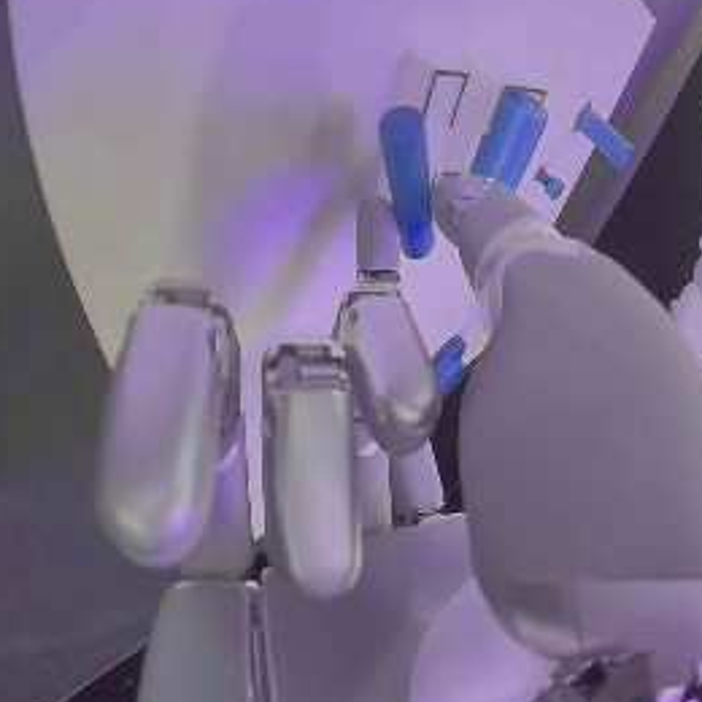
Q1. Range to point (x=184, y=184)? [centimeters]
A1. Around 9.6 cm

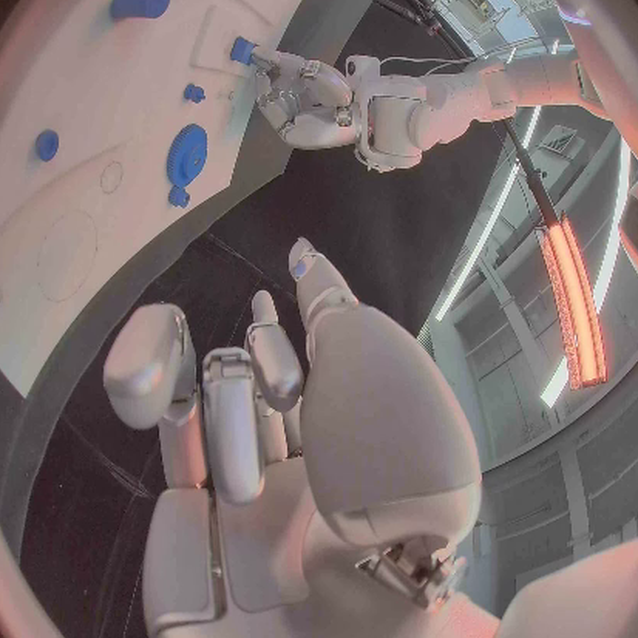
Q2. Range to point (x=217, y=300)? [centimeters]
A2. Around 83.9 cm

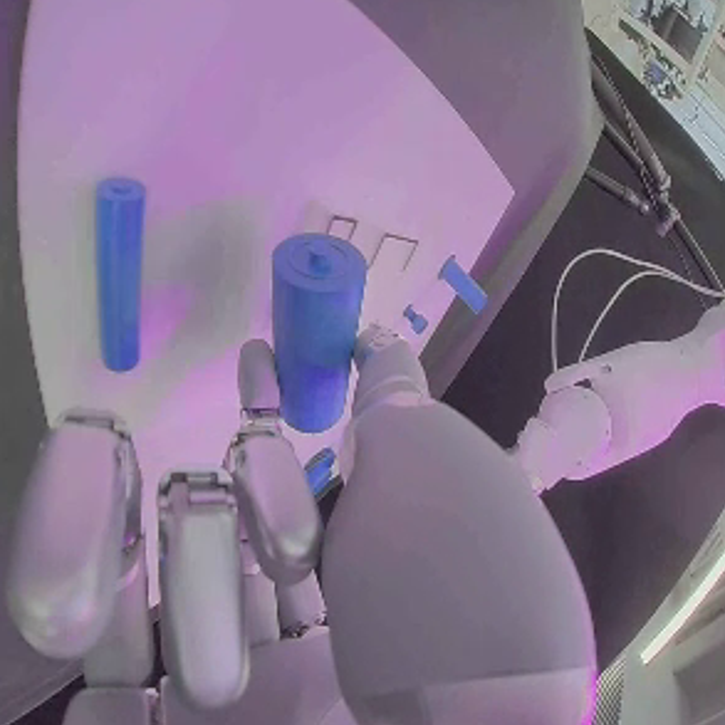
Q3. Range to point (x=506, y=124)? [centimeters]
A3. Around 23.5 cm

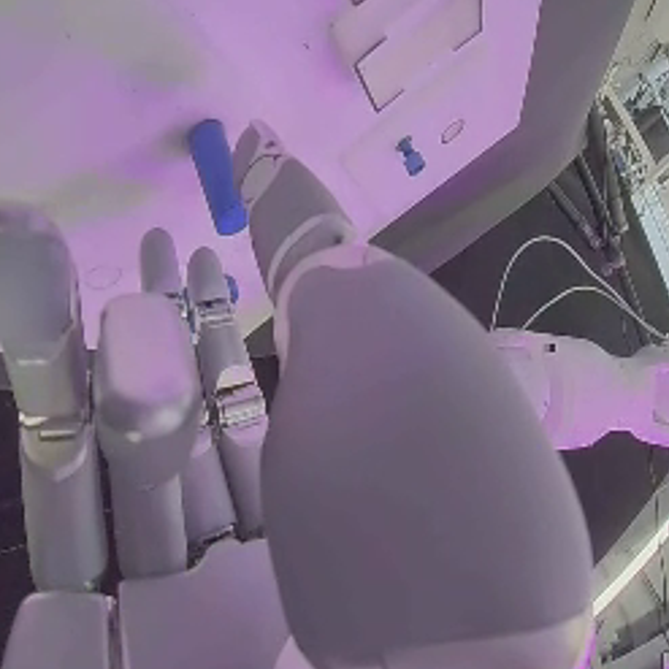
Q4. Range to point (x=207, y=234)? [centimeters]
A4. Around 22.4 cm

